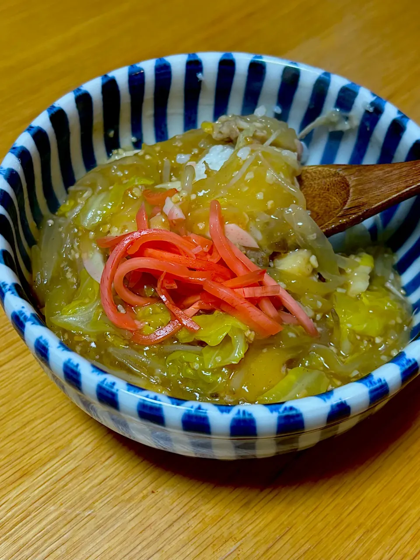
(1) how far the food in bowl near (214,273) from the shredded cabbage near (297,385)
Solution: 4.5cm
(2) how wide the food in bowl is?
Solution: 13.1cm
